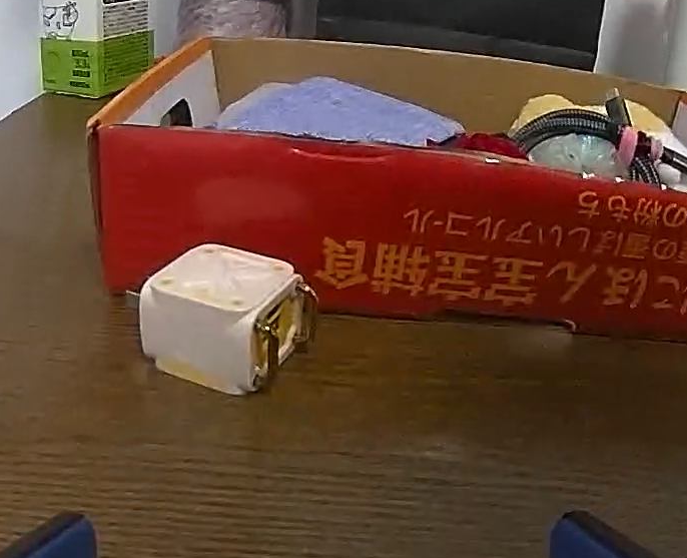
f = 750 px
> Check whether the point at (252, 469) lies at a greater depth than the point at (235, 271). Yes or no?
No.
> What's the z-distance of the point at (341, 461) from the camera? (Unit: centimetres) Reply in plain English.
Somewhere near 21.9 cm.
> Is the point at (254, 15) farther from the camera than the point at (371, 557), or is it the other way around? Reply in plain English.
The point at (254, 15), it's more distant.
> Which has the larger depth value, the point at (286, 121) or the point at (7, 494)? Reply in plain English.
Farther: the point at (286, 121)
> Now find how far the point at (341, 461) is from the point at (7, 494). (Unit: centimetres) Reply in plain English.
I get 9.9 cm.
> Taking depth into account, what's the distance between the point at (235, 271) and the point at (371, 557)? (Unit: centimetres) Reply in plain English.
10.8 cm
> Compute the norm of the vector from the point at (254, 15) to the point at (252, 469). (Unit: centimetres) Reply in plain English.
Just about 52.6 cm.
